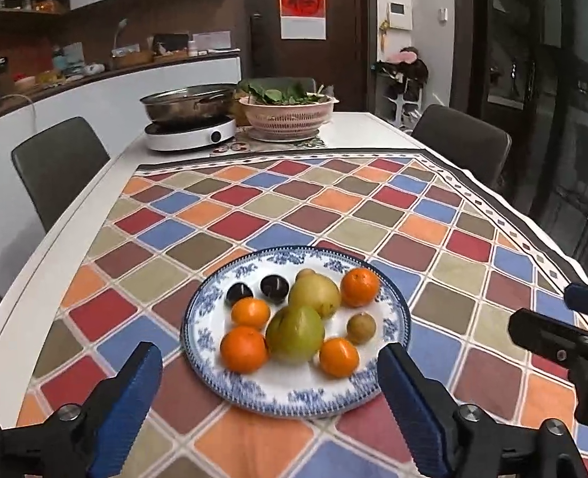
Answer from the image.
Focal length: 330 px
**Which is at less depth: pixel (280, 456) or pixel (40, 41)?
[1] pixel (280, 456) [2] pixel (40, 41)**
1

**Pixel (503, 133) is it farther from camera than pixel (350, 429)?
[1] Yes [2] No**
1

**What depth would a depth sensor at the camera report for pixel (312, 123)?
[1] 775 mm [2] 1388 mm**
1

